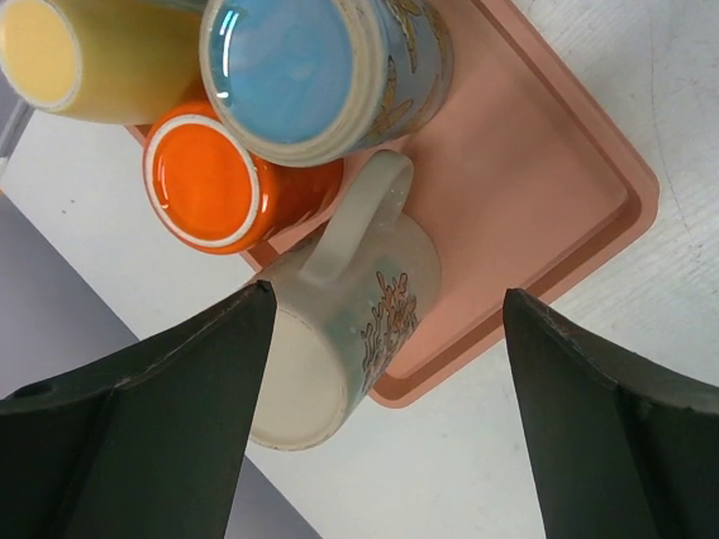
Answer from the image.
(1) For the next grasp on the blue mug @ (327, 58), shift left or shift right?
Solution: In this image, the blue mug @ (327, 58) sits on the gripper's left.
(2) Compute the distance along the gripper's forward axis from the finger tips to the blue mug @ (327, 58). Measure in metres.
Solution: Along where the gripper points, the separation between its tips and the blue mug @ (327, 58) is 0.088m.
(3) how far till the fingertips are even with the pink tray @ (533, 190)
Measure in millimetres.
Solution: Looking down the gripper's axis, the fingertips are behind the pink tray @ (533, 190) by 127mm.
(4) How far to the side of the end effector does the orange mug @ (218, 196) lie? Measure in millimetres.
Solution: Seen from the wrist camera, the orange mug @ (218, 196) is offset from the fingertips by 92mm left.
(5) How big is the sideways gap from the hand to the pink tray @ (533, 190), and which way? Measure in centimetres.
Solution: In the left-right direction, the pink tray @ (533, 190) is displaced from the claw by 8.0cm right.
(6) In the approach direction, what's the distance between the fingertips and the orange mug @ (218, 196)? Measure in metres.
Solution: The remaining forward travel before the fingers are even with the orange mug @ (218, 196) is 0.098m.
